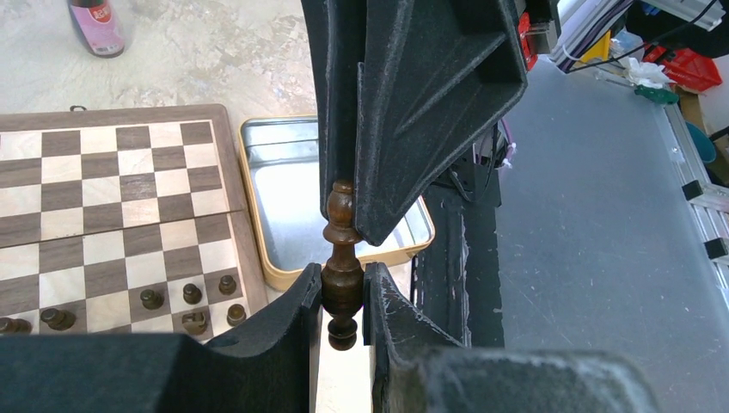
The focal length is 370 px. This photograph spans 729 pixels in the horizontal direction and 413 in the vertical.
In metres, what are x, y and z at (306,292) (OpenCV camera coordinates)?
(-0.019, 0.024, 0.109)

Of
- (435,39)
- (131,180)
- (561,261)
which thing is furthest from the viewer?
(561,261)

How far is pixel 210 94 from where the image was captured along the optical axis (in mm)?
466

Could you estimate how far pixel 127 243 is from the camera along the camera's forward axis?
335mm

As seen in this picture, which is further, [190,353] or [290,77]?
[290,77]

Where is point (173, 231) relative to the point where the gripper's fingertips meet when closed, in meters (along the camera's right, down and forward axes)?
(-0.181, -0.005, 0.203)

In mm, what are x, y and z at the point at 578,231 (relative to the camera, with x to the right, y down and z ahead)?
(303, 32, 535)

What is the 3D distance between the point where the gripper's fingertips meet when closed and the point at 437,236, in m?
0.33

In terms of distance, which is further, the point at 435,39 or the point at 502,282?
the point at 502,282

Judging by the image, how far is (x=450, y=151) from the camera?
130 millimetres

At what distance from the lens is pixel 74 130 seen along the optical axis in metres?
0.37

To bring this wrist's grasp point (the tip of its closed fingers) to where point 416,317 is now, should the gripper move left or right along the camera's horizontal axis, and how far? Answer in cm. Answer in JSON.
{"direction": "right", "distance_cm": 1.9}

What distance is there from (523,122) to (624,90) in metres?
0.33

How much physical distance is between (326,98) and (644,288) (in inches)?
23.17

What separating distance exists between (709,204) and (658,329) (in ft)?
1.03

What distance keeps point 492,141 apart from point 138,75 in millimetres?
485

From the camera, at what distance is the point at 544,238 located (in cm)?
51.0

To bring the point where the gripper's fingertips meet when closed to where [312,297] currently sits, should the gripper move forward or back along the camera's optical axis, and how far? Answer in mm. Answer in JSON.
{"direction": "back", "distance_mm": 47}

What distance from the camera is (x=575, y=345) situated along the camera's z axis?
445 millimetres

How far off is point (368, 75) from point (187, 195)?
32.3cm

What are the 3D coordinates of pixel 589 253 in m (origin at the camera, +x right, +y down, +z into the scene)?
(0.312, 0.062, 0.522)

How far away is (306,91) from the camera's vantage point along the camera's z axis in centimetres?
51.5

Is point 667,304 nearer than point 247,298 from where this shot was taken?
No

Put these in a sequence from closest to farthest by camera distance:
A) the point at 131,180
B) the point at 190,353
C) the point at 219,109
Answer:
the point at 190,353, the point at 131,180, the point at 219,109

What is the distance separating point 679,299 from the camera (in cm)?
52.9

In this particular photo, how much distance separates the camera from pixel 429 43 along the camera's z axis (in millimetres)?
115

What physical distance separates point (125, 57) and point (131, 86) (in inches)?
1.90
